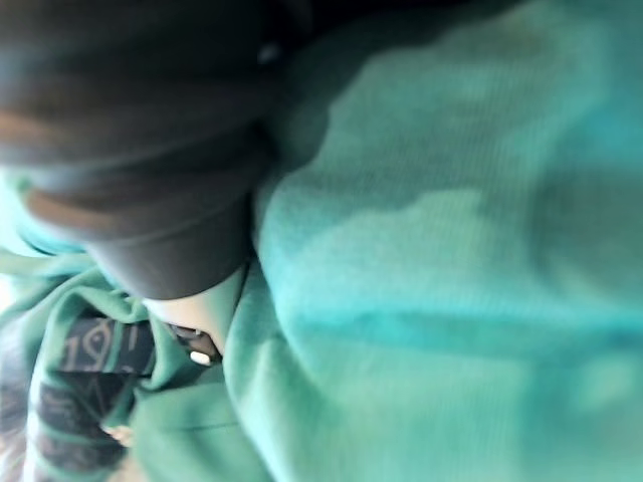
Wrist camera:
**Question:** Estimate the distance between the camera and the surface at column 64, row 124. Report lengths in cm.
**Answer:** Roughly 7.8 centimeters.

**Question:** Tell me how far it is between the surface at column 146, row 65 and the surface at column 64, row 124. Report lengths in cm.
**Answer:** Roughly 2.6 centimeters.

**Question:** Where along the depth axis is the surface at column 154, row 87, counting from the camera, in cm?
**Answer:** Roughly 8.0 centimeters.

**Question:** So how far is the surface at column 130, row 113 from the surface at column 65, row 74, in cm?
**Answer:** Roughly 1.5 centimeters.

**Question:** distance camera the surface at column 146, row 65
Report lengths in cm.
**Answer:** Roughly 7.7 centimeters.

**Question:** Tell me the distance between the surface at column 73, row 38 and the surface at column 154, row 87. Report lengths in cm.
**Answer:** Roughly 1.9 centimeters.

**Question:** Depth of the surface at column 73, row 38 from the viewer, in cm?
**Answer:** Roughly 6.5 centimeters.

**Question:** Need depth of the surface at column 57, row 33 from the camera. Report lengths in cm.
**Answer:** Roughly 6.3 centimeters.

